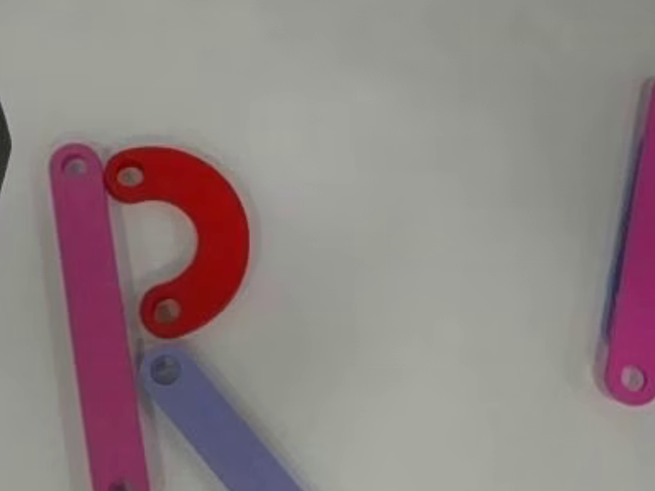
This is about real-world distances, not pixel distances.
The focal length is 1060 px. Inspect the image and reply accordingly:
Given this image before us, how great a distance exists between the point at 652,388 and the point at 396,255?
10.1cm

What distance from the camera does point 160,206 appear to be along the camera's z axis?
0.385 meters

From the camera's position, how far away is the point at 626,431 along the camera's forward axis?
0.380 m

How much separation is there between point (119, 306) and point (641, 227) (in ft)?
0.625

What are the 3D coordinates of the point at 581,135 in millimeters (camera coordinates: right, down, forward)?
(100, -44, 413)

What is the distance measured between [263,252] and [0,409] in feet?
0.339

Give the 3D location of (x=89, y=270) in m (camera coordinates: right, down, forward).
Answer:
(-0.081, 0.008, 0.368)

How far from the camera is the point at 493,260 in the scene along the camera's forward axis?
1.289ft

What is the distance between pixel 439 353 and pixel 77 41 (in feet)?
0.584

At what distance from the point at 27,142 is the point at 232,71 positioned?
0.263 feet

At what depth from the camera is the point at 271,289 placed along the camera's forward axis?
380 mm

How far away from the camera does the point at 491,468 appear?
37.1cm

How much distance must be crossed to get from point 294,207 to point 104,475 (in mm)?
114

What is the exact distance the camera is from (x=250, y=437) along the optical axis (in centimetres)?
35.8

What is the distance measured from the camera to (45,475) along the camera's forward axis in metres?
0.353

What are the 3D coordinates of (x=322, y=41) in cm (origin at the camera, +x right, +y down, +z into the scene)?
(-0.2, -8.0, 41.1)

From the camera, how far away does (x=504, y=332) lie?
38.5 centimetres

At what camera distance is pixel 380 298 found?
1.259ft
